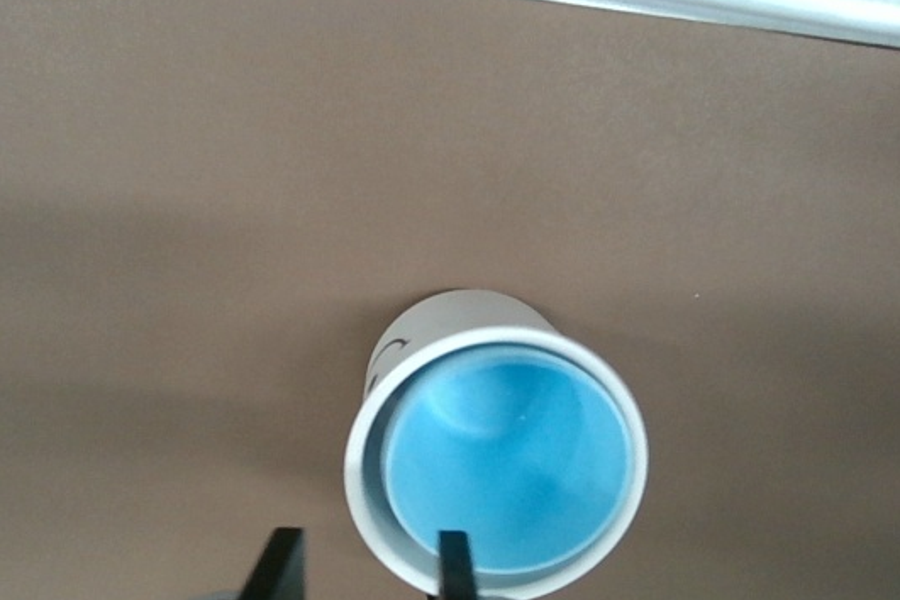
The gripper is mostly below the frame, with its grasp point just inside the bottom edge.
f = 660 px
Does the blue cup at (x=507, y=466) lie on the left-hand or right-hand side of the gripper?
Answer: right
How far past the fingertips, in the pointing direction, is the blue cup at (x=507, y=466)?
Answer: 9 cm
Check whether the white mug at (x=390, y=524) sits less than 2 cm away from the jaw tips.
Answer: no
